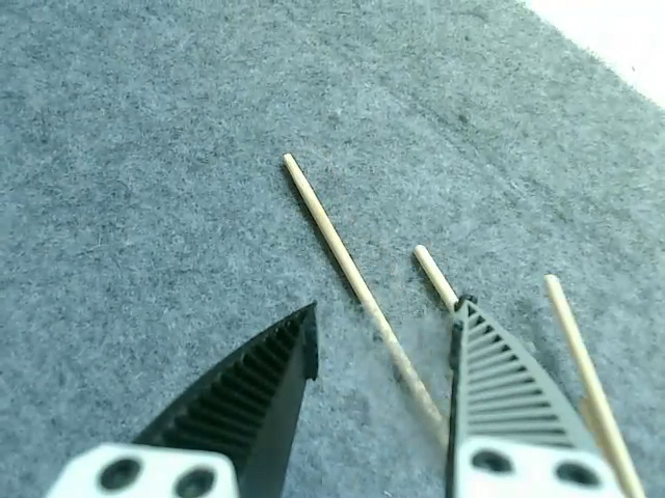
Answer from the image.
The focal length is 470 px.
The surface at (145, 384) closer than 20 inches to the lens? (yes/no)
Yes
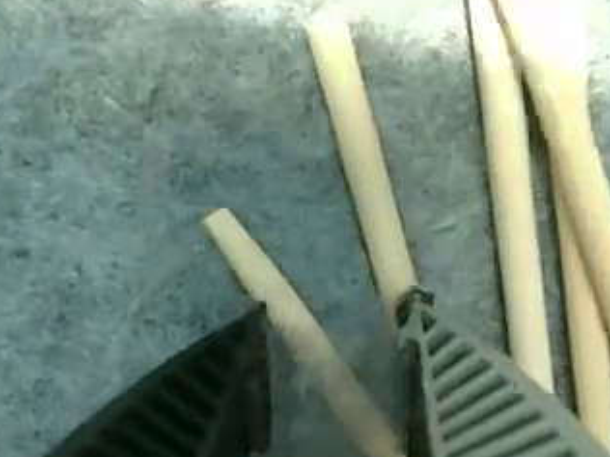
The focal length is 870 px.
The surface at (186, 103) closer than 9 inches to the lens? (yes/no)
Yes
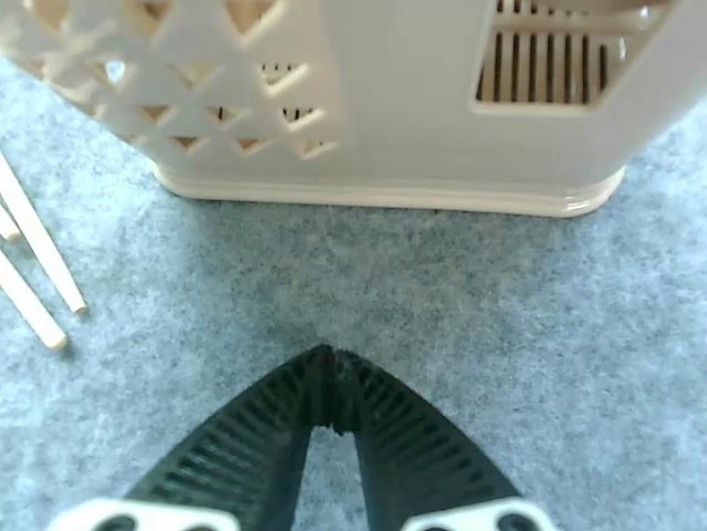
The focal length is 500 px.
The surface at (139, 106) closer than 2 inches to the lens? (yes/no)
No
